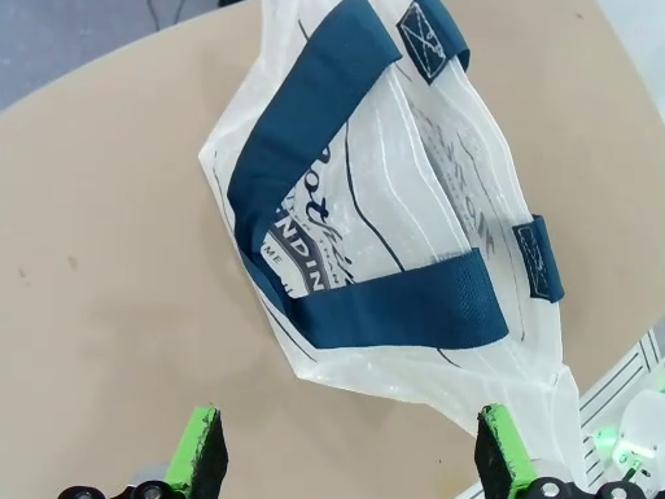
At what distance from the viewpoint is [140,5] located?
4.086 ft

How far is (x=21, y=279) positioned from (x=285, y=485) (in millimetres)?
331

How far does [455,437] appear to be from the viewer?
18.58 inches

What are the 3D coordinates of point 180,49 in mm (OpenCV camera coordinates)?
(-164, -215, 459)

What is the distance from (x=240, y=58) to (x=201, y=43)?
1.86 inches

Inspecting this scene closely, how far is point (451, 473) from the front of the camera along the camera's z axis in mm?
466

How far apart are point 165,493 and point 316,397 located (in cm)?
36.4

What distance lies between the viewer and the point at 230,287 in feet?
1.45

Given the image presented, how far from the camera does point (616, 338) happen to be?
557 millimetres

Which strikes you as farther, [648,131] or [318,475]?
[648,131]

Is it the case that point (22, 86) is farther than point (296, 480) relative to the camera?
Yes

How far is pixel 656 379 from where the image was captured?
0.63m

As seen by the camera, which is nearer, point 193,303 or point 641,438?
point 193,303

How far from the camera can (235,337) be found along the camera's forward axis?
43.5cm

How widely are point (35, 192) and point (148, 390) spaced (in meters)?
0.23

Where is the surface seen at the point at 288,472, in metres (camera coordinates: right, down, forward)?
(-0.045, 0.218, 0.425)

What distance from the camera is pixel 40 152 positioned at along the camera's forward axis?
0.41 metres

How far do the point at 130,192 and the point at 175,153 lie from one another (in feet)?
0.20

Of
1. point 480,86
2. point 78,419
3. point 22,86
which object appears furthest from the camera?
point 22,86

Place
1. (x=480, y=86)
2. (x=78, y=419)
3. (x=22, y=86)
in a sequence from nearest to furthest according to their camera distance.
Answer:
(x=78, y=419) < (x=480, y=86) < (x=22, y=86)

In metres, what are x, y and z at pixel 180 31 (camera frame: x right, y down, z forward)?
(-0.166, -0.238, 0.458)

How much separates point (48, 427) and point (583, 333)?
2.054ft

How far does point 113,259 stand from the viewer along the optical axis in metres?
0.42
